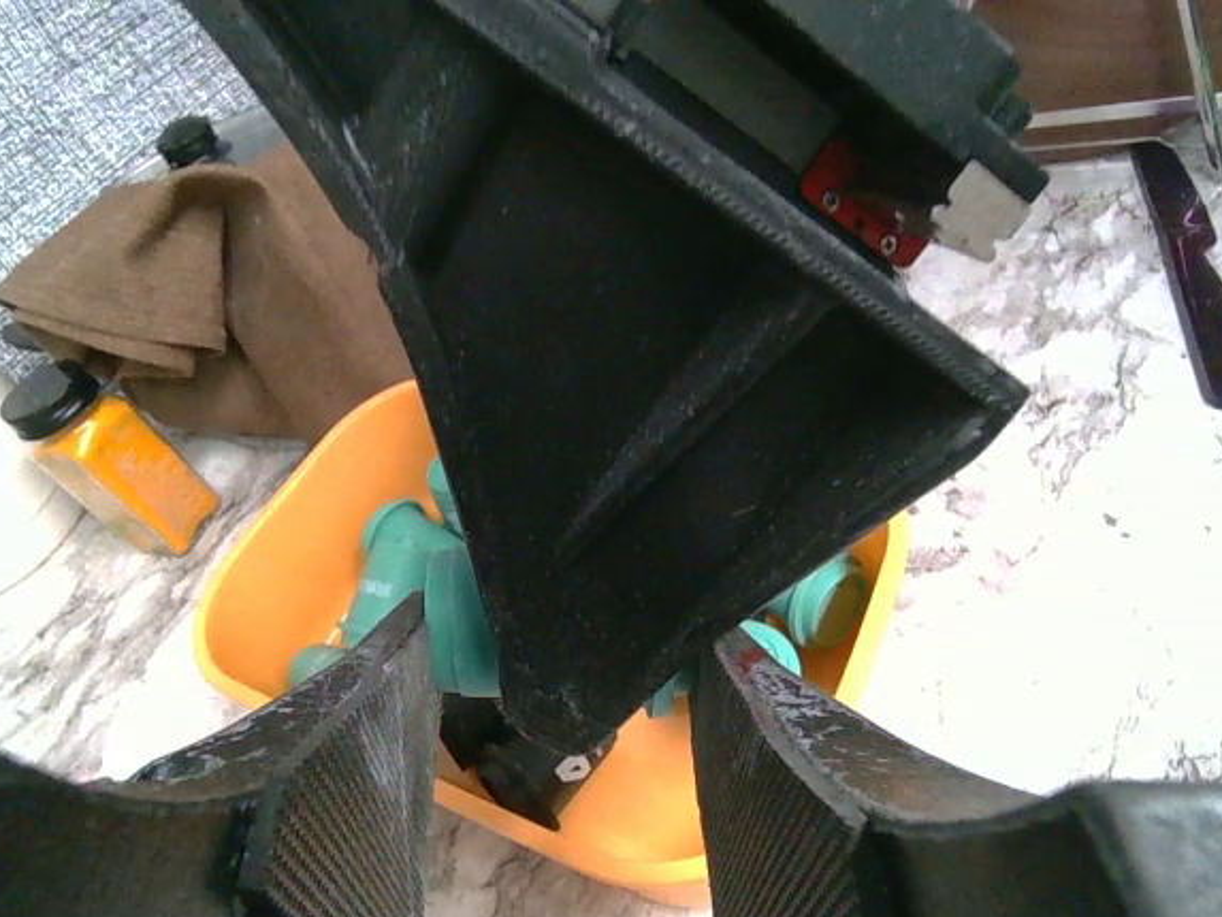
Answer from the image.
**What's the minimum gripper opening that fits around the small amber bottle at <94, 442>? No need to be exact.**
52 millimeters

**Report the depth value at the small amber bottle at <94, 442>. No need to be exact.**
395 millimeters

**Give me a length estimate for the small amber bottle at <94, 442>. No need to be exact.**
109 millimeters

